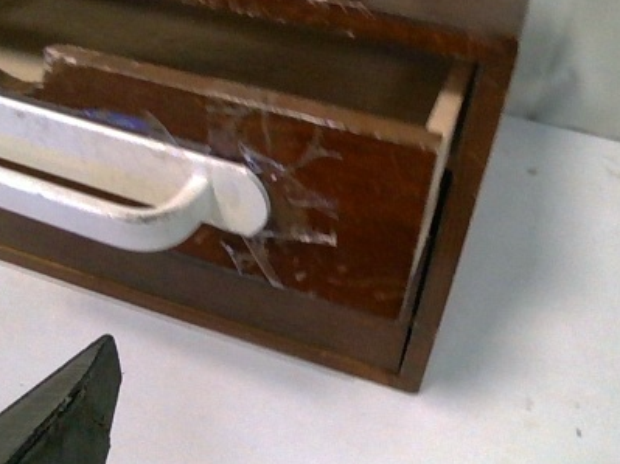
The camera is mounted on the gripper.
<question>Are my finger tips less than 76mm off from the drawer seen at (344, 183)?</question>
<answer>no</answer>
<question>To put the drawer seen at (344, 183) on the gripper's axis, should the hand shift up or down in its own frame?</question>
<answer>down</answer>
